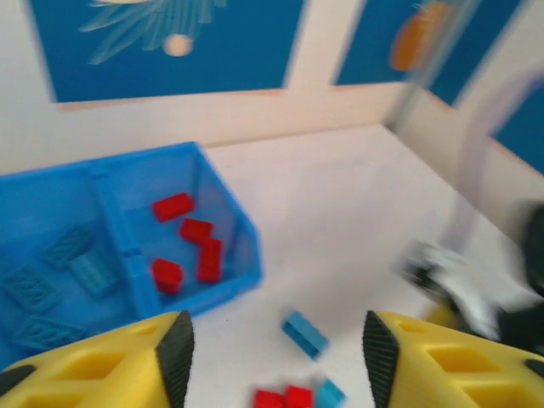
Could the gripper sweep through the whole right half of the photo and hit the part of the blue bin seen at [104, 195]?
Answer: no
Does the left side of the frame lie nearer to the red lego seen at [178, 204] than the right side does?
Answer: yes
